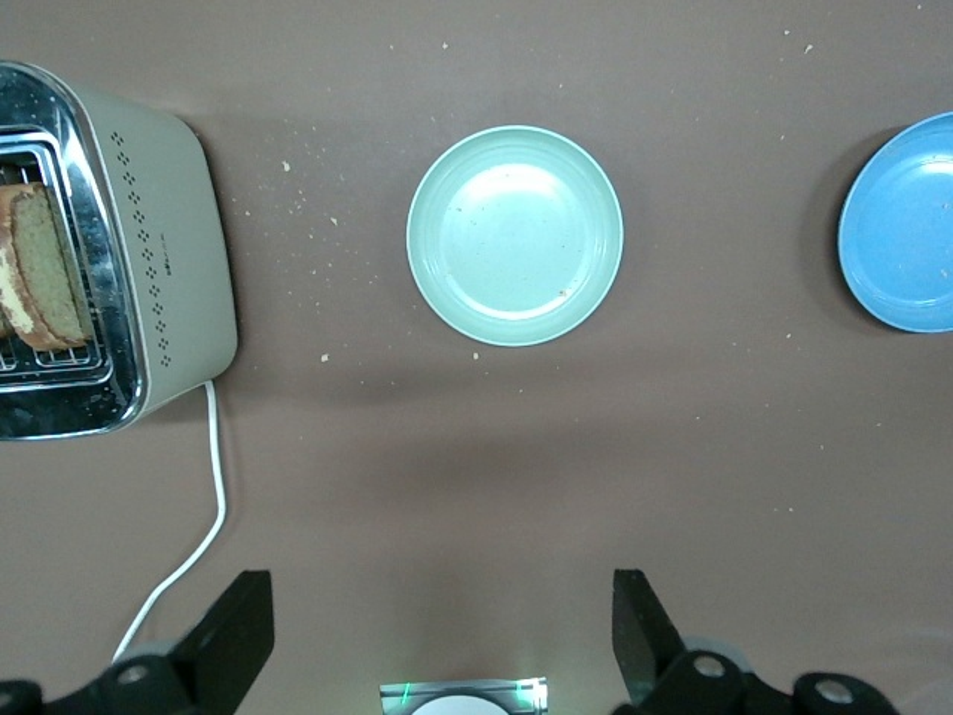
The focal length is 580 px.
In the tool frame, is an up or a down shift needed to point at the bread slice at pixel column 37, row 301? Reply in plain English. For pointing at the bread slice at pixel column 37, row 301, the required vertical shift in the gripper's own frame is up.
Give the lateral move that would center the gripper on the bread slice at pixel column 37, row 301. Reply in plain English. I need to move sideways to line up with the bread slice at pixel column 37, row 301, and the move is 26.2 cm to the left.
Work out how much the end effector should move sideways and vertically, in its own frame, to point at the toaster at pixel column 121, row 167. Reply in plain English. Aligning the claw with the toaster at pixel column 121, row 167 in the gripper frame takes 23.8 cm to the left and 17.6 cm up.
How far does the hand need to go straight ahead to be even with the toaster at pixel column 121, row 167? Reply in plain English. The along-axis distance from the fingertips to the toaster at pixel column 121, row 167 works out to 24.5 cm.
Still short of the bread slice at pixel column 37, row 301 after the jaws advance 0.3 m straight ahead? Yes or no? No.
